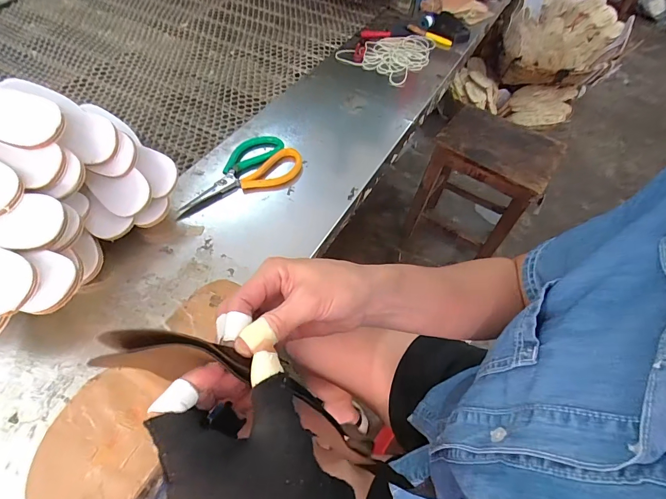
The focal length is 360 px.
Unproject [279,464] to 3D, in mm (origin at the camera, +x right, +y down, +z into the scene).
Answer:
(-28, 113, 188)

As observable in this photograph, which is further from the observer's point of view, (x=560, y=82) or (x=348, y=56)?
(x=560, y=82)

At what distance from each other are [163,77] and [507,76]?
1452 mm

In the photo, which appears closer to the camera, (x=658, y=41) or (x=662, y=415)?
(x=662, y=415)

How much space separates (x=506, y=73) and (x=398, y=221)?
819 millimetres

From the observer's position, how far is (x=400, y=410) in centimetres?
51.7

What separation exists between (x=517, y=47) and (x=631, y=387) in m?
1.708

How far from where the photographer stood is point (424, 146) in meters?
1.730

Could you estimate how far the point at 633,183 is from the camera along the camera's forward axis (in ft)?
5.160

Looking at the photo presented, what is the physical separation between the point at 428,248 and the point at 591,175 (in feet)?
2.786

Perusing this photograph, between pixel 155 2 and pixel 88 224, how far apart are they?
0.752 m

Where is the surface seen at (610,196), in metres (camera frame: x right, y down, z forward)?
(1.188, -0.226, 1.532)

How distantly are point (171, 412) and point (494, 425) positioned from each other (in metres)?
0.205

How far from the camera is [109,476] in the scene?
307mm

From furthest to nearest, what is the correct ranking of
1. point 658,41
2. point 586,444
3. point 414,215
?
point 658,41, point 414,215, point 586,444

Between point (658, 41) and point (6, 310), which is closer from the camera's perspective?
point (6, 310)

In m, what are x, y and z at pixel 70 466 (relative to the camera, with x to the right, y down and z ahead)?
(-0.227, 0.188, 0.309)

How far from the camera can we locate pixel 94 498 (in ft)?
0.973

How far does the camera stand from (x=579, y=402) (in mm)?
204

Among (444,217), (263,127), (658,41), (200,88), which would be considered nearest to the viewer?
(263,127)

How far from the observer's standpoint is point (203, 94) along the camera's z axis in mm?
666

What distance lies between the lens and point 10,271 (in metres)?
0.308

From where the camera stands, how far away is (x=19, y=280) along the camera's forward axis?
307 mm
